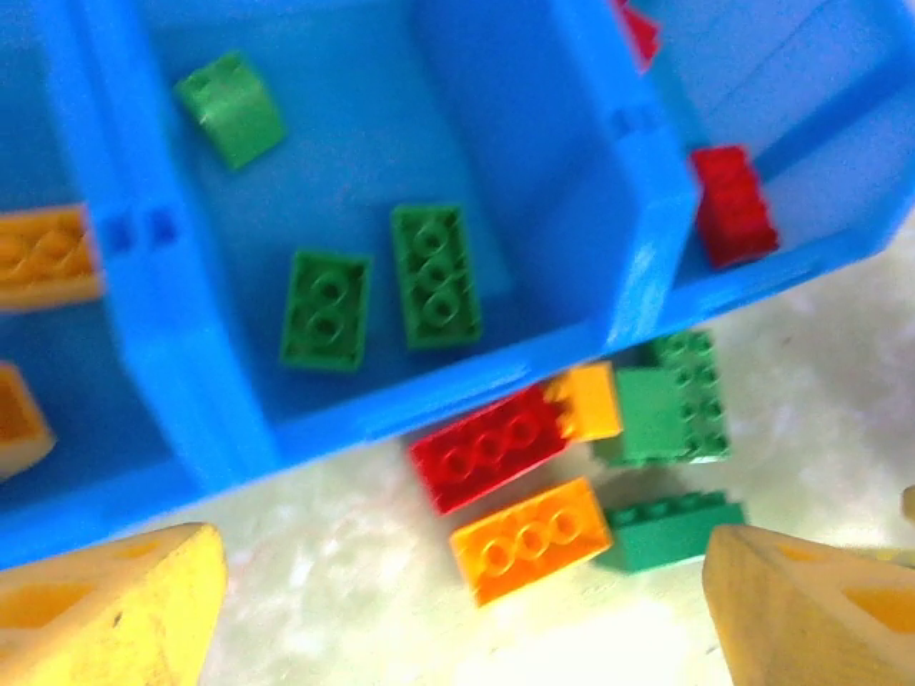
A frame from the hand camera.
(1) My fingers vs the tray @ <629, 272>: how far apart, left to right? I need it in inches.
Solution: 2.3 in right
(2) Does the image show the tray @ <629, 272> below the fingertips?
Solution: no
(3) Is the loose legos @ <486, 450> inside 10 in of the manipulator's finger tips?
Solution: yes
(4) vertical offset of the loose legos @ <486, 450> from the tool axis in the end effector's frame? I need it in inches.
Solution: 3.4 in down
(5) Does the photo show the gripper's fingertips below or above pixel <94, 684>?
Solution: above
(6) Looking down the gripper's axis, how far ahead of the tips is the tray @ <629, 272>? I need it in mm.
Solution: roughly 117 mm
